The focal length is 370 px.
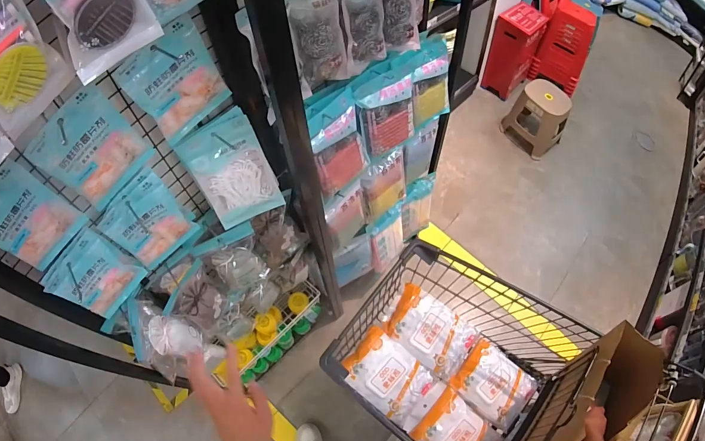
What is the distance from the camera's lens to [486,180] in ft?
5.321

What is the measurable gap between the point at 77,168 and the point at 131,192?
10.9 cm

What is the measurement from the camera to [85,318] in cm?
51.5

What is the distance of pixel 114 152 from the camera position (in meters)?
0.422

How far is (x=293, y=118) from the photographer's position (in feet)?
1.715

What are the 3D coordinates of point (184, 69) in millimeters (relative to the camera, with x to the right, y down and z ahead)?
(-224, -209, 431)

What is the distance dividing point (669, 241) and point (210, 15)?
7.153 ft

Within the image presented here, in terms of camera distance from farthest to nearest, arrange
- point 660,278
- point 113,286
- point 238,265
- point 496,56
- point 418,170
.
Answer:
point 496,56 > point 660,278 > point 418,170 > point 238,265 > point 113,286

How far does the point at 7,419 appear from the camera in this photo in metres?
0.980

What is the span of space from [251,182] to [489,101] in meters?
1.800

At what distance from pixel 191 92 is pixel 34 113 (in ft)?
0.757

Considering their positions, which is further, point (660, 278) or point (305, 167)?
point (660, 278)

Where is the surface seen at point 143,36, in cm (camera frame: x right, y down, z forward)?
(-19.8, -18.2, 28.0)

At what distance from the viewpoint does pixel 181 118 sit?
47.4 centimetres

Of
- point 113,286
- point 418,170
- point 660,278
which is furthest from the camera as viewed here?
point 660,278

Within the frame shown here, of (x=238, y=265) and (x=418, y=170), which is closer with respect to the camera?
(x=238, y=265)

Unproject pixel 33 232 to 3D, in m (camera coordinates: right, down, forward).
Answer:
(-0.435, 0.008, 0.362)

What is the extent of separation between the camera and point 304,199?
28.85 inches

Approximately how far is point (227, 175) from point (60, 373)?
152.5 cm

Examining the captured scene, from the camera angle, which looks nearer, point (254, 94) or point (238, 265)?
point (254, 94)

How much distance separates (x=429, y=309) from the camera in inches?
36.67

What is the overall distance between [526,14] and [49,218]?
2185 mm

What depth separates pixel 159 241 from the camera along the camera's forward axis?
56.3 centimetres
